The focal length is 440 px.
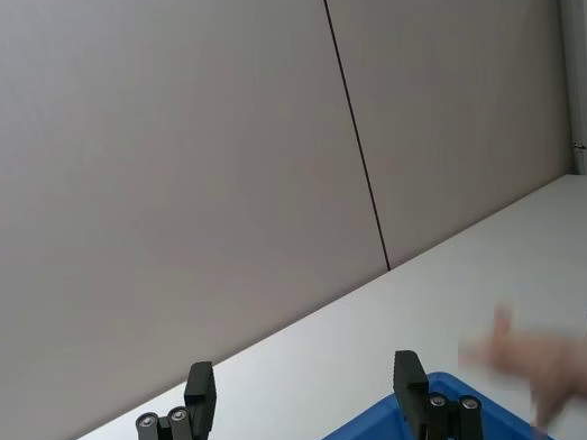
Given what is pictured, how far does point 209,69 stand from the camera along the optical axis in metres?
0.495

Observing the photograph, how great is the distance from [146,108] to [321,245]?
0.920ft

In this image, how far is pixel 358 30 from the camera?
57.7 cm

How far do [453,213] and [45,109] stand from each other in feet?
1.909

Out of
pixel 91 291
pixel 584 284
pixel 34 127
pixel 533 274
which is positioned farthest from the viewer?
pixel 533 274

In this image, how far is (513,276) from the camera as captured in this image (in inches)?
21.97

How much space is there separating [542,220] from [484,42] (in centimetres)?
28.5

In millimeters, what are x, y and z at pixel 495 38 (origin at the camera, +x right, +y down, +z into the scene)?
(310, -278, 684)

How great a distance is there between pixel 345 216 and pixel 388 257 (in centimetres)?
10.6

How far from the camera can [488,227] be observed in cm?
70.3

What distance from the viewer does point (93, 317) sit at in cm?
46.6

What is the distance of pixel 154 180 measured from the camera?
0.481 meters

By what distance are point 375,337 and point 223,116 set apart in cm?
30.8

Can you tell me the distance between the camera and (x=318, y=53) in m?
0.557

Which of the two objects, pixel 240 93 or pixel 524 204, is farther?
pixel 524 204

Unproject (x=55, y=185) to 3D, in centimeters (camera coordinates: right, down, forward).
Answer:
(-23.9, -3.4, 43.5)

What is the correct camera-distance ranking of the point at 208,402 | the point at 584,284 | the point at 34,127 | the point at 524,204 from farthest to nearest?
the point at 524,204, the point at 584,284, the point at 34,127, the point at 208,402

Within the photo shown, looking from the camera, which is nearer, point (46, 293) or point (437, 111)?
point (46, 293)

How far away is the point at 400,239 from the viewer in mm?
665

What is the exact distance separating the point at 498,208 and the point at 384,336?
378mm

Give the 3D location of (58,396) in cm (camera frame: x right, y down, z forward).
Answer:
(-25.1, 18.9, 46.0)

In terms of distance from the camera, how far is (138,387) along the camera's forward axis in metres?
0.501

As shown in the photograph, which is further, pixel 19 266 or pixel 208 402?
pixel 19 266
